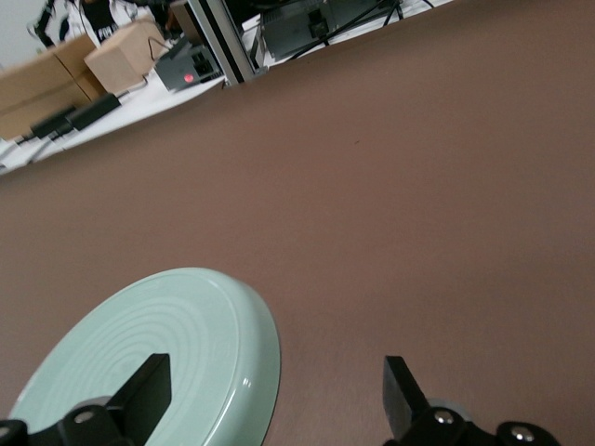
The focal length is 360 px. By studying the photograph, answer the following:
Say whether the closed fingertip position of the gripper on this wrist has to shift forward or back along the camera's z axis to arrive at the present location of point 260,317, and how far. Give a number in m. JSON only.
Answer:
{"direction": "forward", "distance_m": 0.053}

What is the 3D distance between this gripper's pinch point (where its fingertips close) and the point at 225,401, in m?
0.036

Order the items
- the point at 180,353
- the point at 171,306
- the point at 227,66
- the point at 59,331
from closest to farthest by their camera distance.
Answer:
1. the point at 180,353
2. the point at 171,306
3. the point at 59,331
4. the point at 227,66

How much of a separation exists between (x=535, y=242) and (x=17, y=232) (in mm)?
581

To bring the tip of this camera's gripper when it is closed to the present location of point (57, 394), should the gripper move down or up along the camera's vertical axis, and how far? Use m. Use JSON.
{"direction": "down", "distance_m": 0.039}

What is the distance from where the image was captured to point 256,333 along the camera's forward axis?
20.4 centimetres

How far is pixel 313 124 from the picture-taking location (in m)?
0.392

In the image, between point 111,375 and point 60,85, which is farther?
point 60,85

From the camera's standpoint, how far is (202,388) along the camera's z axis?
0.183 m

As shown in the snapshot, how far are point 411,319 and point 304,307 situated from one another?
0.066 meters

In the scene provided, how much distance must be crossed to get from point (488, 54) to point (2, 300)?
560mm

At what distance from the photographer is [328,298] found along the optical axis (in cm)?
22.6

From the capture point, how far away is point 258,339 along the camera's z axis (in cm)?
20.3

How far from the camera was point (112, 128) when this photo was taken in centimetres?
68.5

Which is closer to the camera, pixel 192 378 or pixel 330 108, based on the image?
pixel 192 378

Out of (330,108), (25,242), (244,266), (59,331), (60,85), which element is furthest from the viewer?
(60,85)

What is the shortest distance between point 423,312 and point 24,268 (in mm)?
427

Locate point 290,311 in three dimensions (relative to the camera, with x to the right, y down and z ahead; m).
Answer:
(-0.006, 0.054, 0.230)

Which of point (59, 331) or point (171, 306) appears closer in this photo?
point (171, 306)

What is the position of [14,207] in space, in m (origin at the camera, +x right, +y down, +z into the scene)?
(-0.443, -0.030, 0.553)

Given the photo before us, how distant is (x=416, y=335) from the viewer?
0.621ft

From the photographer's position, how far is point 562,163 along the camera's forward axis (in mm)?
235

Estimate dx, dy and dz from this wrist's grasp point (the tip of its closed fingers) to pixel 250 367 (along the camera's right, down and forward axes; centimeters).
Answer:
(-1.6, 1.2, 2.5)

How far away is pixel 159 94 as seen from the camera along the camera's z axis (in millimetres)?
741

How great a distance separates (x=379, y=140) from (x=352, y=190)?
6.7 cm

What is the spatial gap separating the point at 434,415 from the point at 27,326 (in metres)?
0.356

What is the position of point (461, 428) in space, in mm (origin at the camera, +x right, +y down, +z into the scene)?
(45, 56, 99)
